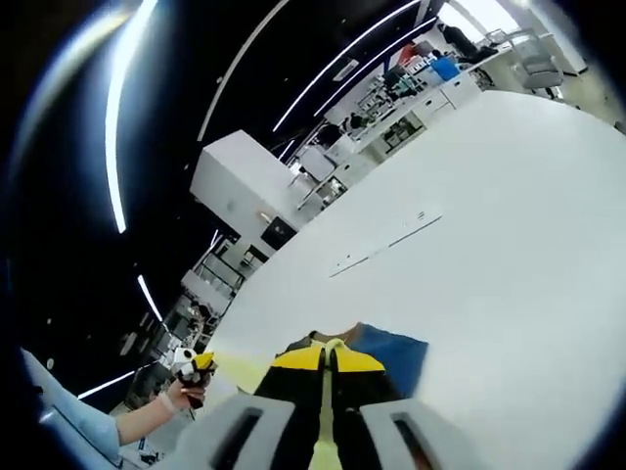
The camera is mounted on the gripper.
- Which is at a greater distance from the camera, the spot at (270, 127) or the spot at (391, 262)?
= spot at (270, 127)
- Range to the spot at (395, 90)? (Unit: m) Leave out the unit.
= 3.74
- Kindly provide the distance between the spot at (270, 127) and the spot at (395, 90). (Unit: m) Leave out the unit.
= 3.21
- Along the viewing direction, how far away is the spot at (269, 342)? (Unit: m) Leave out the unit.
= 0.51
- Which is nearer to us in this shot, the spot at (320, 84) or the spot at (329, 235)?
= spot at (329, 235)
- Find out if the spot at (296, 194) is farther than 1 m from the camera
Answer yes or no.
= yes
- I need the actual distance from the spot at (269, 342) to the spot at (391, 262), not the on-screen one. (Unit: m) Leave out the unit.
= 0.39
- How far apart are the spot at (320, 84) and the spot at (329, 235) in real space, point to point? (Unit: m) Leave out the unit.
= 5.41
